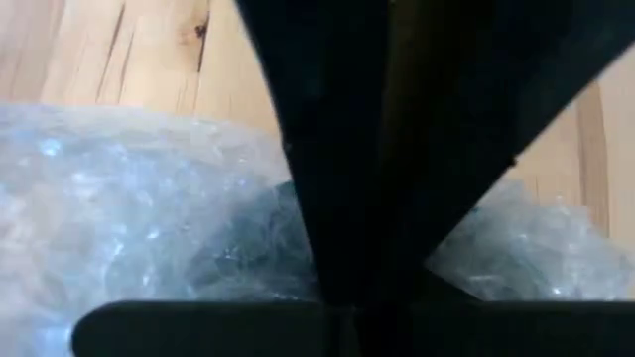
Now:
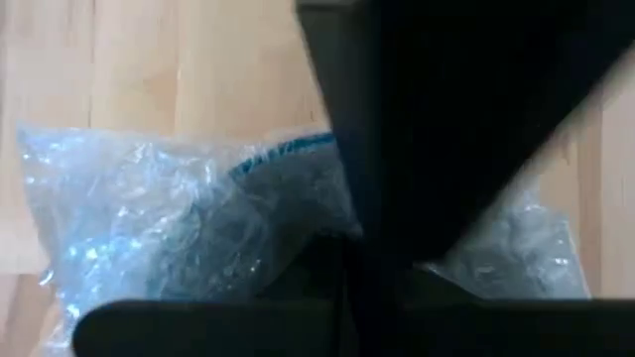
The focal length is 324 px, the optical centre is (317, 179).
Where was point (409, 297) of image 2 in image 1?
on the gripper
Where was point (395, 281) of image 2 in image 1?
on the gripper
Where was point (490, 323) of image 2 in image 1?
on the gripper
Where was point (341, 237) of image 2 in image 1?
on the gripper
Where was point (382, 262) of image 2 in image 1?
on the gripper
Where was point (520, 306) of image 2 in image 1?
on the gripper
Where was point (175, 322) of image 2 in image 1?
on the gripper
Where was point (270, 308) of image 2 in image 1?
on the gripper
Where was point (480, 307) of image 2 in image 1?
on the gripper
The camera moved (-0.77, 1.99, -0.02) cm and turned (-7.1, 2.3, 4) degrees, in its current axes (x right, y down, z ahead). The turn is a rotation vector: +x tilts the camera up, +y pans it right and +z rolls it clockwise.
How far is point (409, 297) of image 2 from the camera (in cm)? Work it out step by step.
Same point in image 1: it moves with the camera, so can't triangulate
Depth ≈ 5.8 cm
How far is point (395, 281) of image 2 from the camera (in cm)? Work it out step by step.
Same point in image 1: it moves with the camera, so can't triangulate
Depth ≈ 6.5 cm
